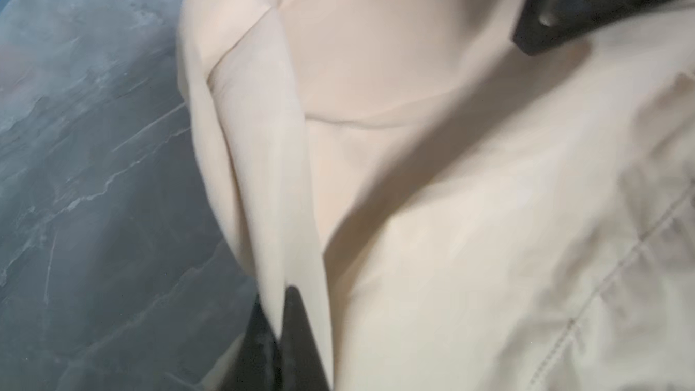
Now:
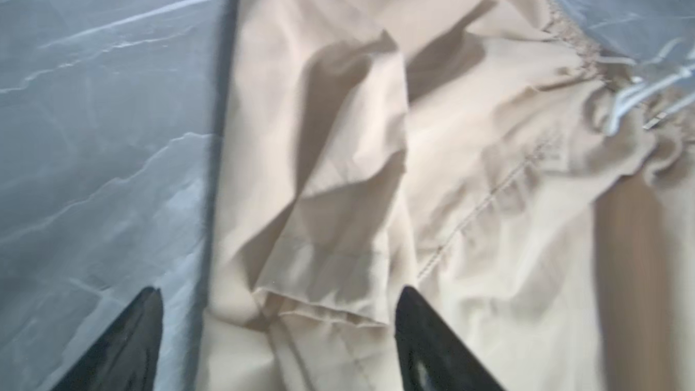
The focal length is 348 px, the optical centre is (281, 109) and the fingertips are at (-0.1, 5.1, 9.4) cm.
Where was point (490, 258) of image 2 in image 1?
[654, 332]
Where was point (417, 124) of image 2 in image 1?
[509, 156]
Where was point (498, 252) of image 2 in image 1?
[667, 323]
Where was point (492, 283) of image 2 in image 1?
[665, 365]
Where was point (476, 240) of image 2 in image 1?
[626, 309]
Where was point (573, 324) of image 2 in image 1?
out of view
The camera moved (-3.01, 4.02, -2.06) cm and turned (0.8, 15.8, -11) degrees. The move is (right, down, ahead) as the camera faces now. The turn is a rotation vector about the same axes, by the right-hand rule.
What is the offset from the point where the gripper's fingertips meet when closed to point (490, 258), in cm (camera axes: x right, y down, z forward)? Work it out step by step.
Same point in image 1: (654, 332)
Lens distortion: small
Corrected for the turn = (654, 332) rotated by (-0.8, -15.8, 11) degrees = (457, 342)
Disparity in y = 342 − 258 = 84 px
Pixels from centre = 342 − 109 = 233 px
Depth = (focal length × move down − pixels from centre × move ahead) ÷ disparity = (348 × 4.02 − 233 × (-2.06)) ÷ 84 = (1398.96 − (-479.98)) ÷ 84 = 1878.94 ÷ 84 = 22.4 cm
Right of the camera ≈ 13.5 cm
Down from the camera ≈ 9.0 cm
Offset = (right, down, depth) − fingertips = (13.5, 9.0, 22.4) − (-0.1, 5.1, 9.4) = (13.6, 3.9, 13.0) cm
If I closed now, would that point be between the fingertips? no
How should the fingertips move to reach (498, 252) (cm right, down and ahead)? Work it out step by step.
Same point in image 1: (667, 323)
Lens distortion: small
Corrected for the turn = (667, 323) rotated by (-0.8, -15.8, 11) degrees = (467, 335)
Disparity in y = 335 − 252 = 83 px
Pixels from centre = 335 − 109 = 226 px
Depth = (focal length × move down − pixels from centre × move ahead) ÷ disparity = (348 × 4.02 − 226 × (-2.06)) ÷ 83 = (1398.96 − (-465.56)) ÷ 83 = 1864.52 ÷ 83 = 22.5 cm
Right of the camera ≈ 14.1 cm
Down from the camera ≈ 8.6 cm
Offset = (right, down, depth) − fingertips = (14.1, 8.6, 22.5) − (-0.1, 5.1, 9.4) = (14.2, 3.5, 13.1) cm
If I closed now, would that point be between the fingertips? no
